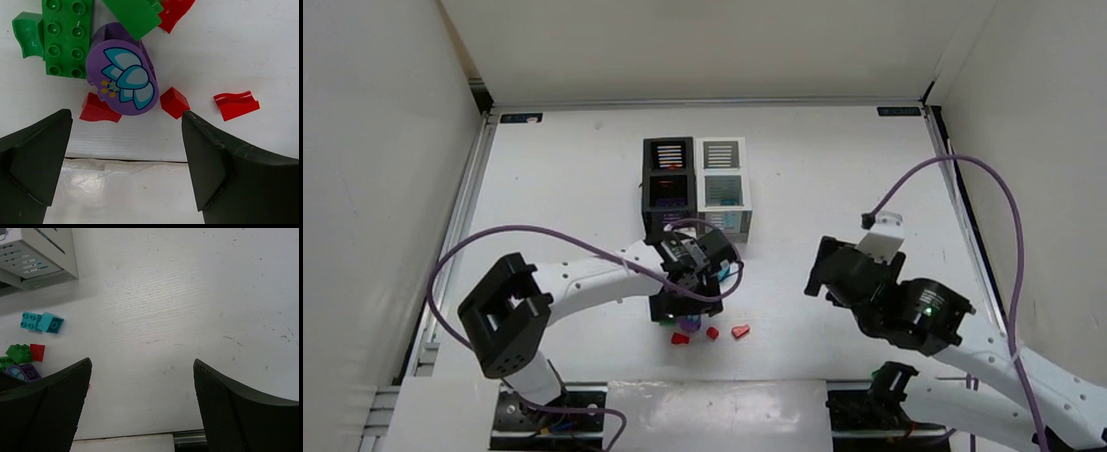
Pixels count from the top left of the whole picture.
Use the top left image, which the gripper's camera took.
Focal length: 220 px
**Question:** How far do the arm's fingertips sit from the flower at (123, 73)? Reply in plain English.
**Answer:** Looks like 2.7 cm.

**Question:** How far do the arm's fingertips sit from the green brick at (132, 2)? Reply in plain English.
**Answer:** Looks like 7.0 cm.

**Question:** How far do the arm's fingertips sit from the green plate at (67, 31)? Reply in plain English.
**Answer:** Looks like 6.9 cm.

